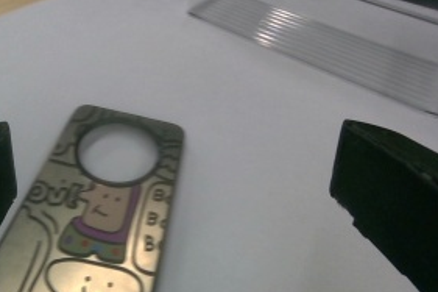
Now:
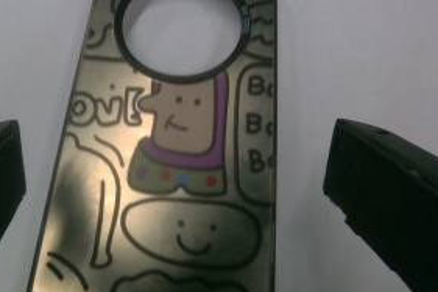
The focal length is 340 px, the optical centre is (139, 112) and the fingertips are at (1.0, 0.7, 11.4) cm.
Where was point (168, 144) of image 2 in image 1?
[91, 223]
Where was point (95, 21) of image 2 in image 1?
[63, 139]
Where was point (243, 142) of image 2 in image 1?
[143, 230]
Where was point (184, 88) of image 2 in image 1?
[111, 189]
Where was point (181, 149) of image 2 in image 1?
[100, 227]
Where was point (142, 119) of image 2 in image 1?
[78, 204]
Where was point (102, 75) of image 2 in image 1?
[58, 173]
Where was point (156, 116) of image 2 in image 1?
[88, 204]
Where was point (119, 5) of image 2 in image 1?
[81, 132]
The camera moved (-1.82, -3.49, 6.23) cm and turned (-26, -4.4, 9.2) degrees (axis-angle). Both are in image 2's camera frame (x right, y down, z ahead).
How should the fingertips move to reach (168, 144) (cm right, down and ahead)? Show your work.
In image 1: (91, 223)
Lens distortion: small
Without the rotation = (91, 223) rotated by (26, 4.4, -9.2) degrees = (124, 69)
Disparity in y = 69 − 144 = -75 px
Pixels from centre = 69 − 112 = -43 px
Depth = (focal length × move down − pixels from centre × move ahead) / disparity = (340 × (-3.49) − (-43) × 6.23) / (-75) = (-1186.6 − (-267.89)) / (-75) = -918.71 / (-75) = 12.2 cm
Right of the camera = (x − centre x) × depth / focal length = (168 − 139) × 12.2 / 340 = 1.0 cm
Down from the camera = (y − centre y) × depth / focal length = (144 − 112) × 12.2 / 340 = 1.1 cm
Offset = (right, down, depth) − fingertips = (1.0, 1.1, 12.2) − (1.0, 0.7, 11.4) = (0.0, 0.4, 0.8) cm
Between the fingers? maybe
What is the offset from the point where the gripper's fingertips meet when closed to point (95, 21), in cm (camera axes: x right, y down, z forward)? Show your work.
In image 1: (63, 139)
Lens distortion: small
Without the rotation = (63, 139) rotated by (26, 4.4, -9.2) degrees = (79, -9)
Disparity in y = -9 − 21 = -30 px
Pixels from centre = -9 − 112 = -121 px
Depth = (focal length × move down − pixels from centre × move ahead) / disparity = (340 × (-3.49) − (-121) × 6.23) / (-30) = (-1186.6 − (-753.83)) / (-30) = -432.77 / (-30) = 14.4 cm
Right of the camera = (x − centre x) × depth / focal length = (95 − 139) × 14.4 / 340 = -1.9 cm
Down from the camera = (y − centre y) × depth / focal length = (21 − 112) × 14.4 / 340 = -3.9 cm
Offset = (right, down, depth) − fingertips = (-1.9, -3.9, 14.4) − (1.0, 0.7, 11.4) = (-2.9, -4.6, 3.0) cm
Between the fingers? no
